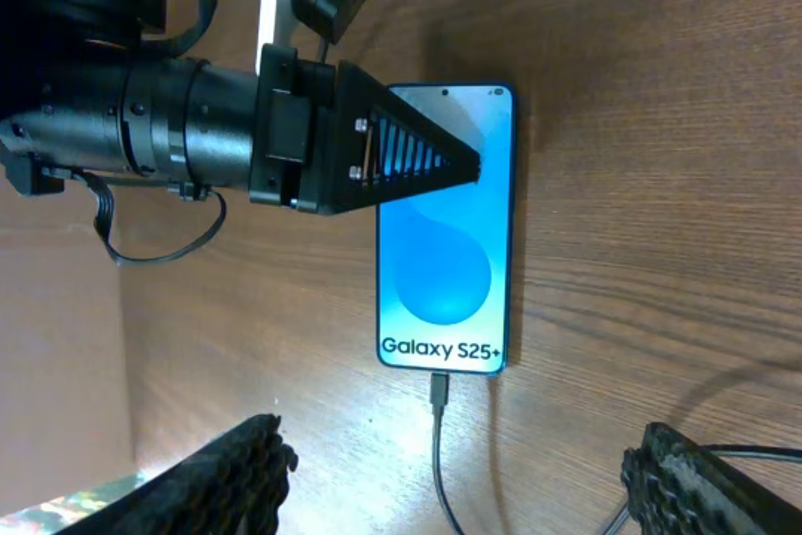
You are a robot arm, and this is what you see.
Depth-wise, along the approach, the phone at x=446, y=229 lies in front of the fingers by 7.2 inches.
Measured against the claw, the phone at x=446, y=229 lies left.
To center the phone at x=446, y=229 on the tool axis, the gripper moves 0.4 inches left and 0.9 inches down.
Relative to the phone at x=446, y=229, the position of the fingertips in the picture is lower.
